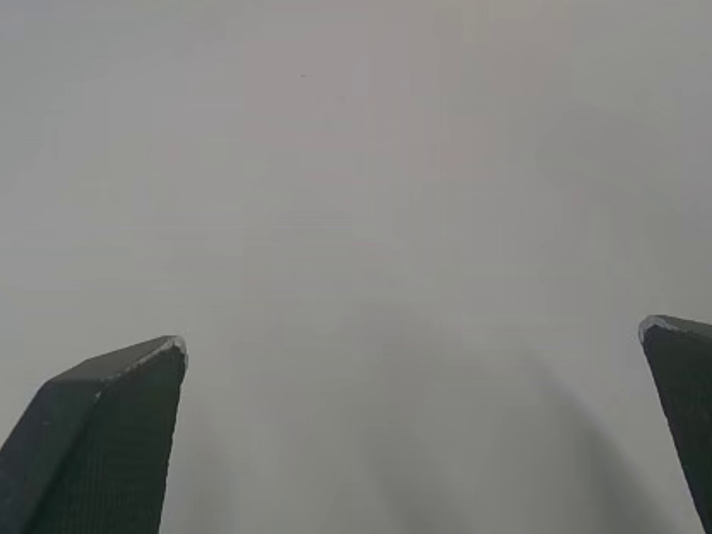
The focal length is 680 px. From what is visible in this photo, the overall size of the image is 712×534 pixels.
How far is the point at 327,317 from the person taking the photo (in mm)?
148

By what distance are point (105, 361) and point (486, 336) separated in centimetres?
8.0

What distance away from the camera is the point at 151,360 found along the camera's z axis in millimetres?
88

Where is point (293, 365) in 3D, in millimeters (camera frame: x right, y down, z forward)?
(-13, 21, 141)

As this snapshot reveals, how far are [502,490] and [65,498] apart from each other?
82 mm

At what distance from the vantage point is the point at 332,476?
0.417 ft

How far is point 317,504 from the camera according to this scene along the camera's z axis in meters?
0.12

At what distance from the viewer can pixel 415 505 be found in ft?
0.40

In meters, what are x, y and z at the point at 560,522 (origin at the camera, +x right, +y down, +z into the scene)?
(0.035, 0.044, 0.116)

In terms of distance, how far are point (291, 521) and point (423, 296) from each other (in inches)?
2.13

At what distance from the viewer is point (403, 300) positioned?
0.484 ft

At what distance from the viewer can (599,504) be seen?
0.12m

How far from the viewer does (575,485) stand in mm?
119

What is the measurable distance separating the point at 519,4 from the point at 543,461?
0.14 m

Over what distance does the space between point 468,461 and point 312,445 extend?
0.03 meters

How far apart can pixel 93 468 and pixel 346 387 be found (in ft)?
0.24

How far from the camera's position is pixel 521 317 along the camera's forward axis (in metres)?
0.14

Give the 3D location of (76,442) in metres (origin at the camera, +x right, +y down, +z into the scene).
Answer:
(-0.027, 0.017, 0.065)
